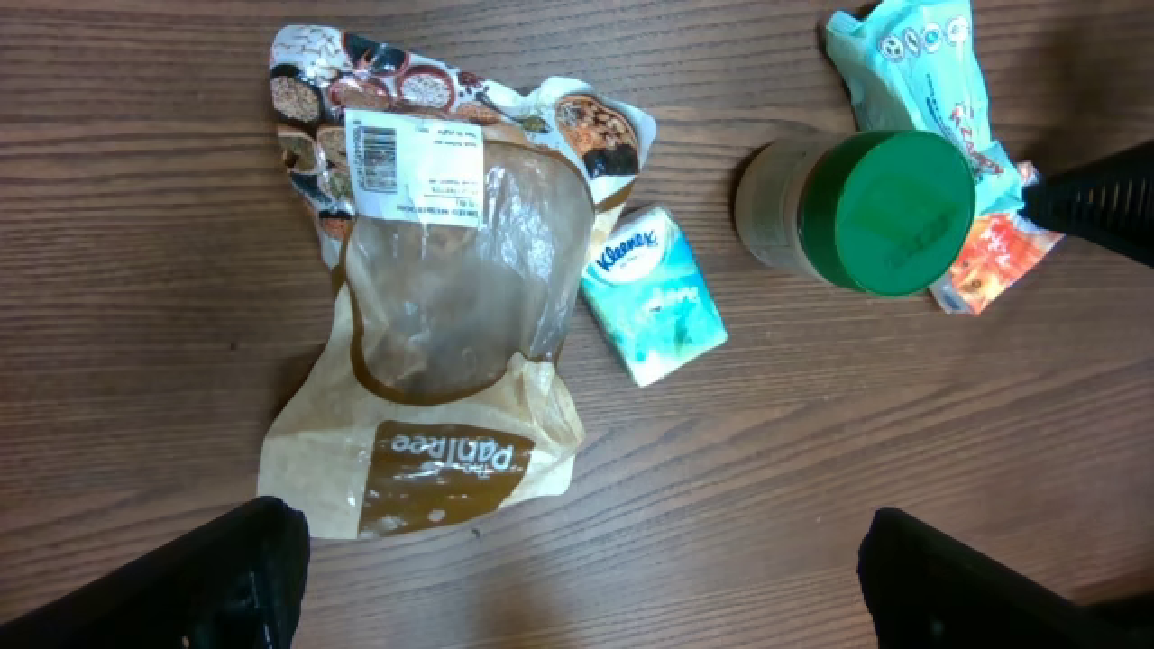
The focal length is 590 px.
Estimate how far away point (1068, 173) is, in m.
0.305
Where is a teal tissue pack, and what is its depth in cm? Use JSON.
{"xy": [642, 282], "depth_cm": 27.3}
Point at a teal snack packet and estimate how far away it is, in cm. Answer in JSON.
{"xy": [904, 56], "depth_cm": 27.6}
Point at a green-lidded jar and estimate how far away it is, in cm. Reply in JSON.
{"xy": [855, 201], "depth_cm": 22.5}
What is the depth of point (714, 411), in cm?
33.3
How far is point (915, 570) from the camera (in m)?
0.081
